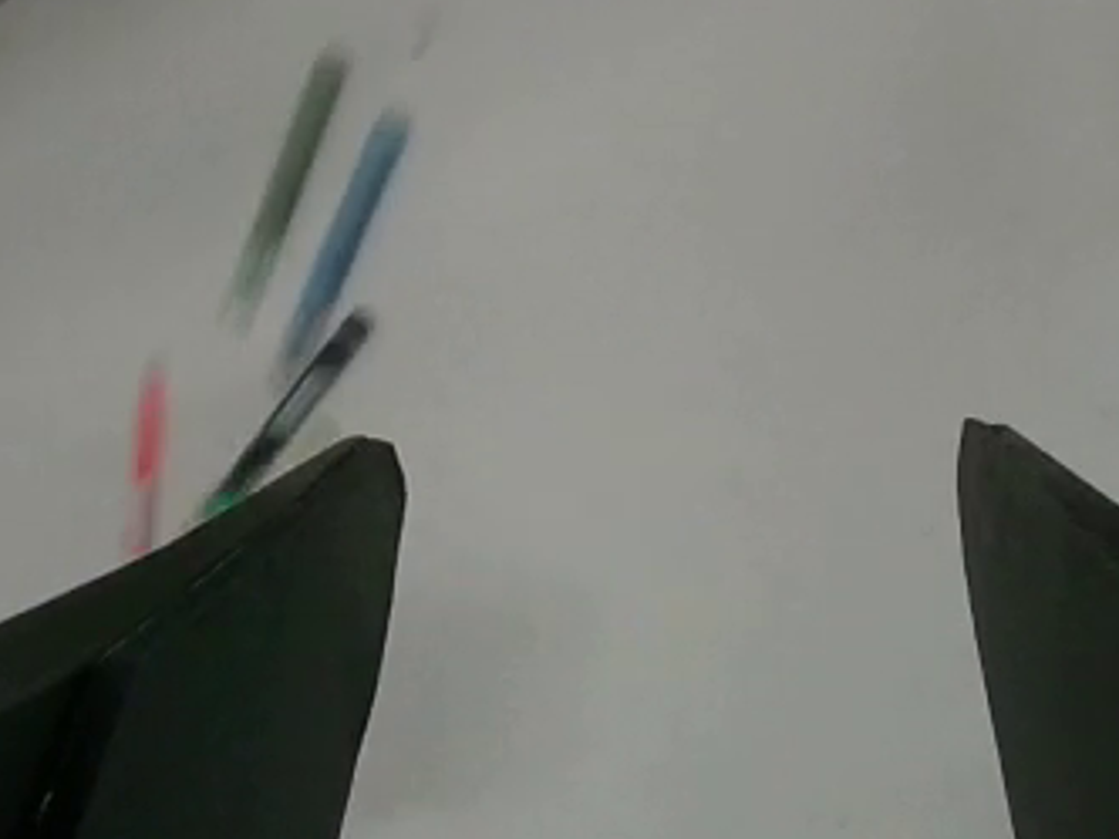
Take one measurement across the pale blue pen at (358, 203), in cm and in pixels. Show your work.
True size: about 10.9 cm
Edge pixels: (287, 368), (398, 112)
Size in pixels = sqrt((398 - 287)^2 + (368 - 112)^2) = 279 px
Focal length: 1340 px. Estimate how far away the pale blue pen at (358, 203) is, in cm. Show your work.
Depth = focal length * true size / size in pixels = 1340 * 10.9 / 279 = 52.4 cm
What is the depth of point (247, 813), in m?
0.10
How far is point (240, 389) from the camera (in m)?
0.54
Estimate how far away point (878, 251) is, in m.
0.39
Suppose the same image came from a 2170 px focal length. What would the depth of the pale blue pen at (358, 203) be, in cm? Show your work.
Depth = focal length * true size / size in pixels = 2170 * 10.9 / 279 = 84.8 cm
